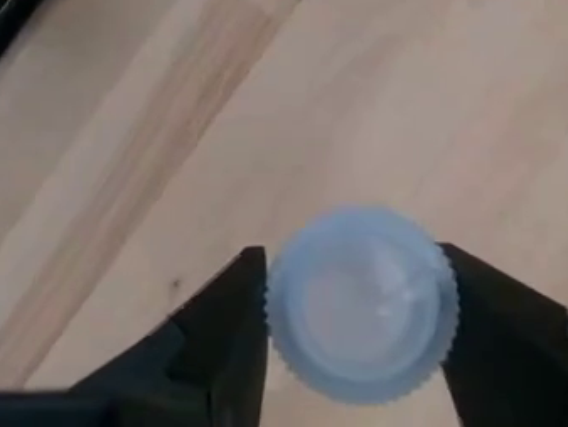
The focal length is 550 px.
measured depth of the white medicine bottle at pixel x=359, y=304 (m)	0.09
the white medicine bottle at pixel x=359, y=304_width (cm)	3
